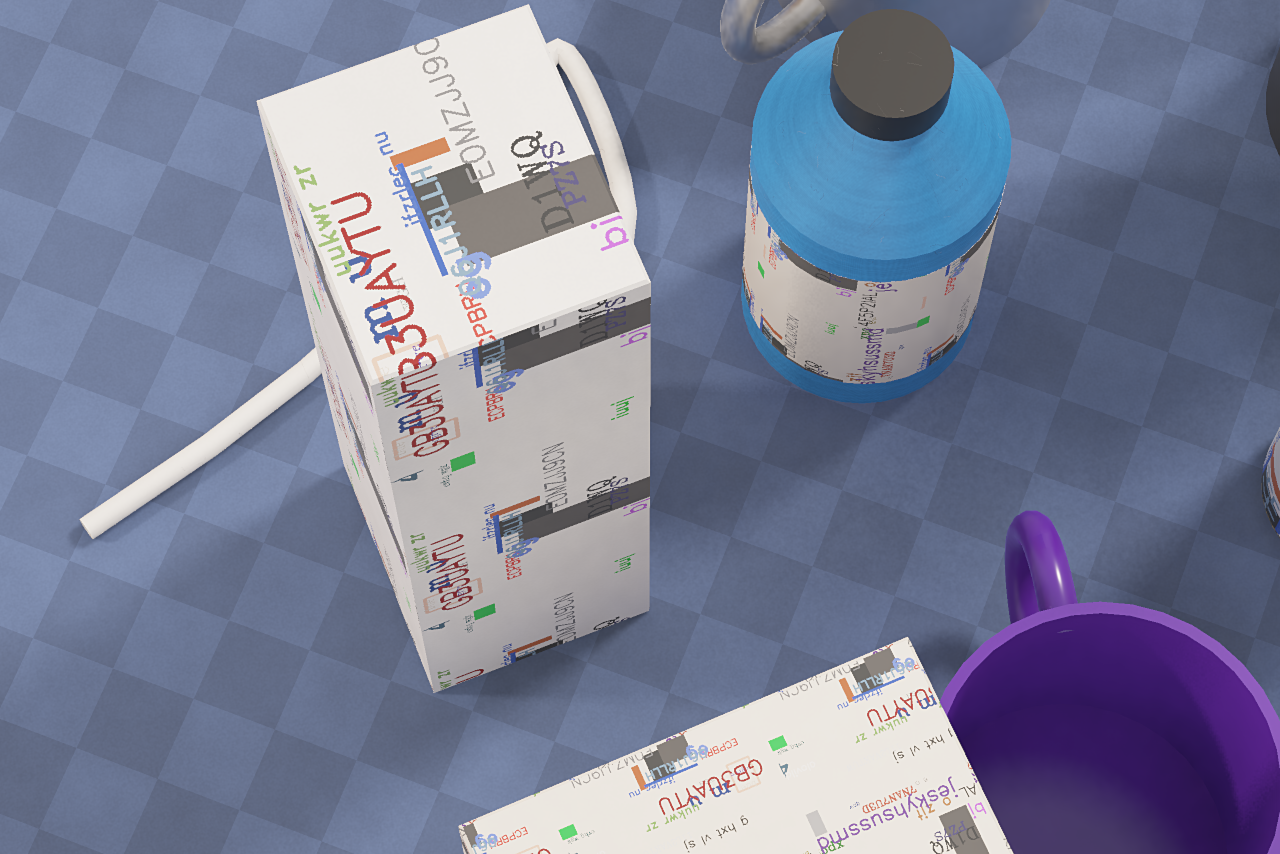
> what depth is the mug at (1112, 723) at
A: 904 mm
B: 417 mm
A: 904 mm
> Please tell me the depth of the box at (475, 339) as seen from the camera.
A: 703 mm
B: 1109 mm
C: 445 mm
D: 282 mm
A: 703 mm
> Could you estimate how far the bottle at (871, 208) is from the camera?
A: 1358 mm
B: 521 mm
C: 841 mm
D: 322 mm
C: 841 mm
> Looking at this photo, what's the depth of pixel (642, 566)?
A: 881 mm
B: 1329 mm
A: 881 mm
